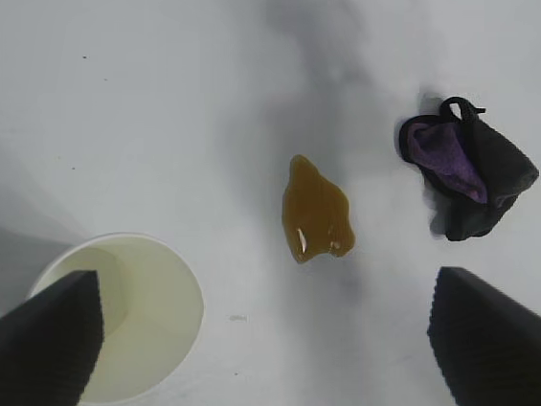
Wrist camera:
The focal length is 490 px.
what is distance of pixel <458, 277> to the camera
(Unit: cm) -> That's 11.2 cm.
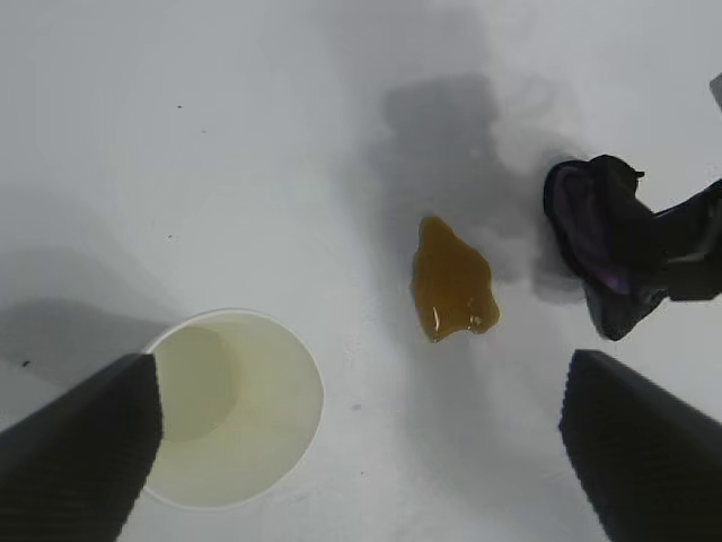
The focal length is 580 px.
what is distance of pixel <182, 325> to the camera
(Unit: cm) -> That's 20.3 cm.
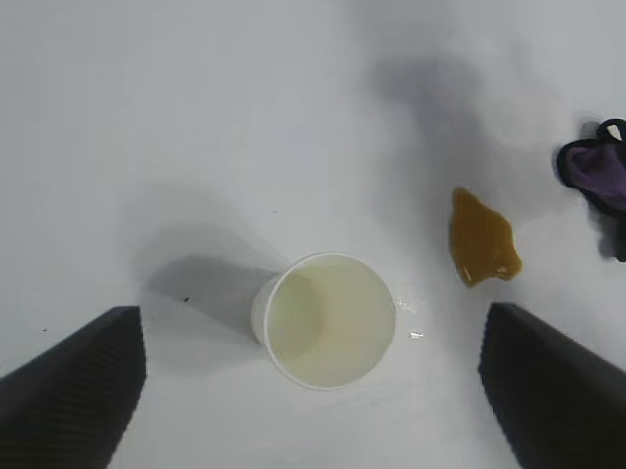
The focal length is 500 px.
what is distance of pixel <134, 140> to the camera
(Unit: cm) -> That's 30.3 cm.
